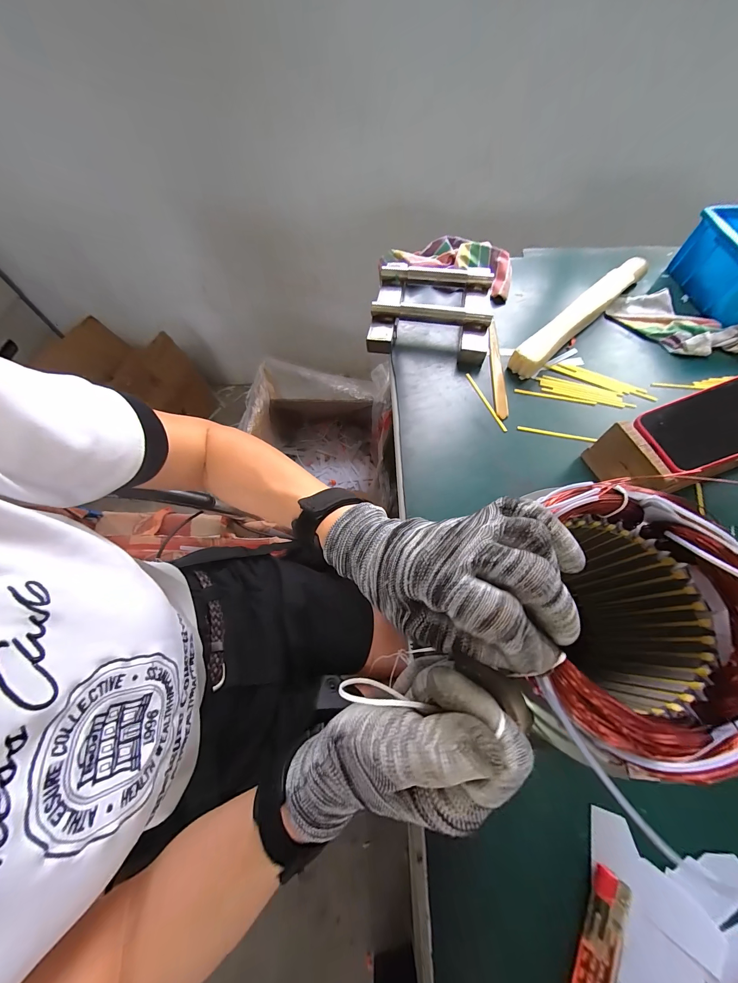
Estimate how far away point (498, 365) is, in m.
0.46
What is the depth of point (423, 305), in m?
0.47
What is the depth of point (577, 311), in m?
0.47
